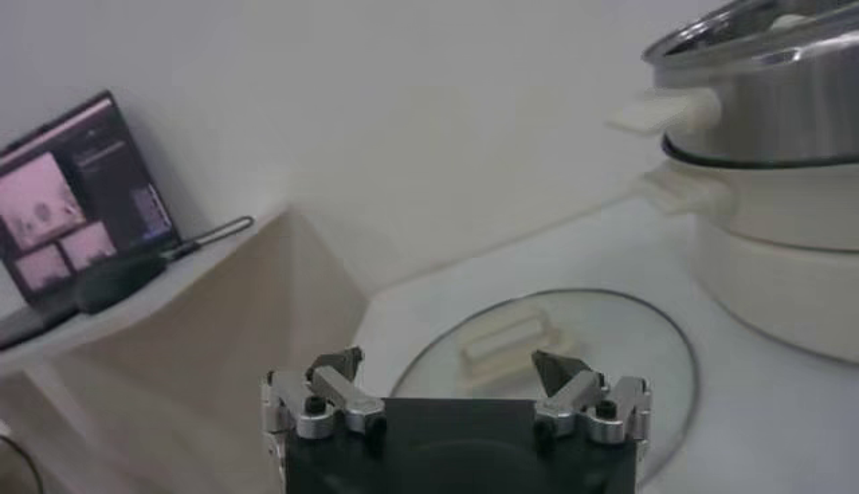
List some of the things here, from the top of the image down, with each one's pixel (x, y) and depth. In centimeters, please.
1. white electric steamer pot: [754, 104], 24.3 cm
2. laptop: [77, 192], 71.2 cm
3. glass pot lid: [486, 355], 37.5 cm

